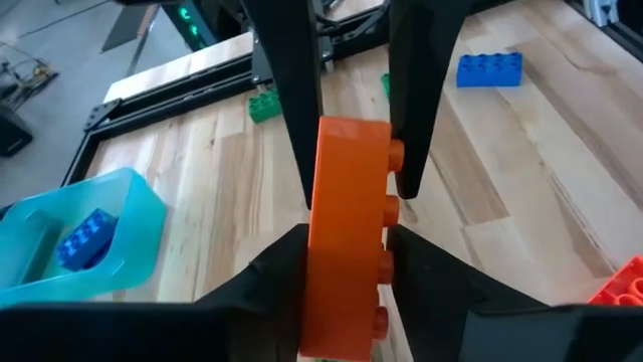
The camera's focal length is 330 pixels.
1. Left or right: which way does the blue brick @ (485,69) travel to reach the red-orange block @ (354,209) in this shot?
left
2. Is the green studded plastic brick @ (264,106) found to the left or right of the blue brick @ (485,69) in this wrist-cam image?
left
3. When the red-orange block @ (354,209) is moved to the green studded plastic brick @ (264,106), is the motion up or down in the image?
up
4. Hey, can you tell me if the blue brick @ (485,69) is wider than 2 cm? True or false?
True.
5. For the green studded plastic brick @ (264,106) to reach the red-orange block @ (354,209), which depth direction relative to the camera is needed: farther or closer?
closer
6. which direction in depth does the blue brick @ (485,69) travel to get to the red-orange block @ (354,209): farther from the camera or closer to it?
closer
